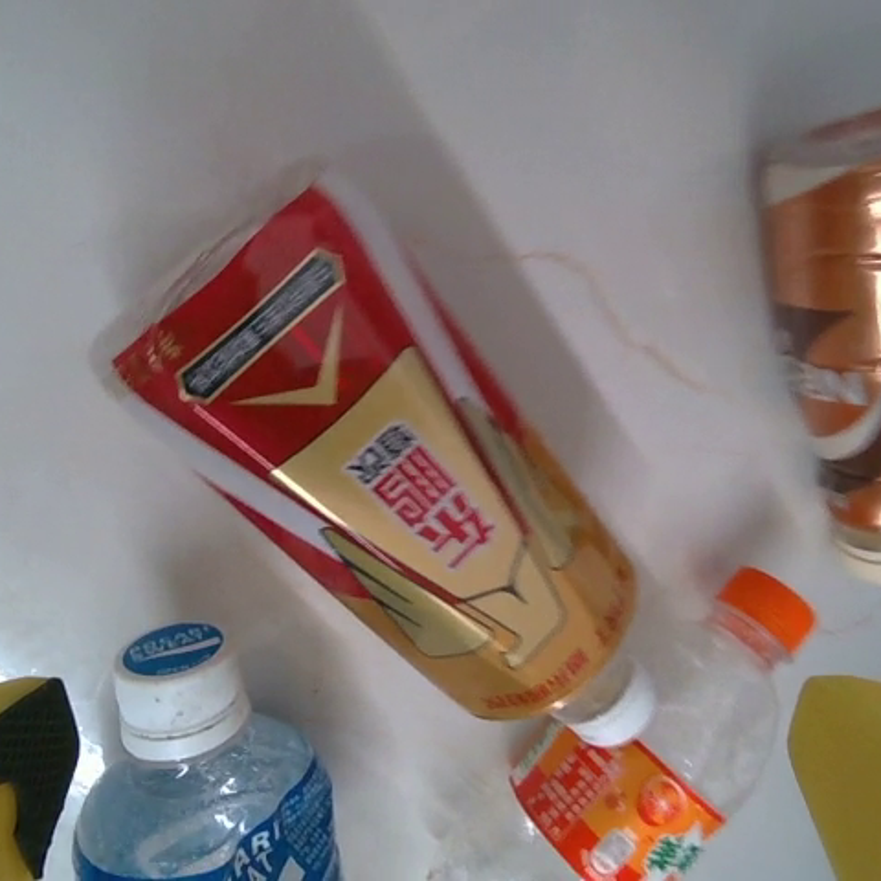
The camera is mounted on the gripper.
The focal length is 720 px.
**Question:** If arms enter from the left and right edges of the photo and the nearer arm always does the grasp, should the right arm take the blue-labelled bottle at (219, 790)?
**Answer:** no

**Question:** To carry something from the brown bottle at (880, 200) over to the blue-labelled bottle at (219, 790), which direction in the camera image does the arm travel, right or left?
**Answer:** left

